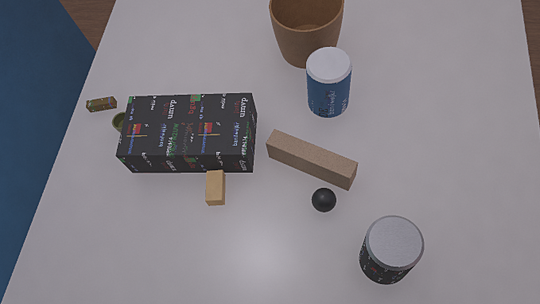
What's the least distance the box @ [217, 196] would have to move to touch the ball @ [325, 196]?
5.8 inches
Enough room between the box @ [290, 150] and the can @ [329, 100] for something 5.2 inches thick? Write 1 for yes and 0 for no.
0
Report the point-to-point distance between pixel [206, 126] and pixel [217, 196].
4.7 inches
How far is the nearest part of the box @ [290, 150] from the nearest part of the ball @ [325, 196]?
0.7 inches
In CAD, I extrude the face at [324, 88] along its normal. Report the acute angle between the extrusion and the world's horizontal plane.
0 degrees
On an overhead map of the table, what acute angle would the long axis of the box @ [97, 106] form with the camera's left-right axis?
7 degrees
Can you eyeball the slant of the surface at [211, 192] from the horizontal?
0 degrees
